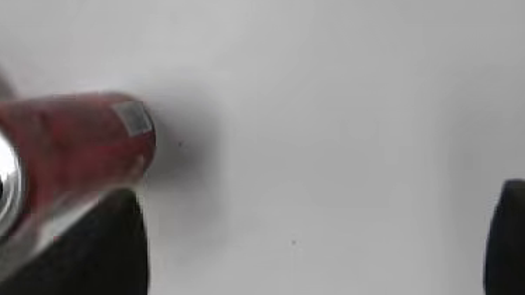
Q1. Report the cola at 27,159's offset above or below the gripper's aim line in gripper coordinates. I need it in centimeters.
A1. Go 5.1 centimeters down.

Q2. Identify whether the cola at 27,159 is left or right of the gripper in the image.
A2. Left, judging by the image.

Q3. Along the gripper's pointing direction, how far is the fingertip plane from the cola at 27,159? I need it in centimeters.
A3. Close to 12.2 centimeters.

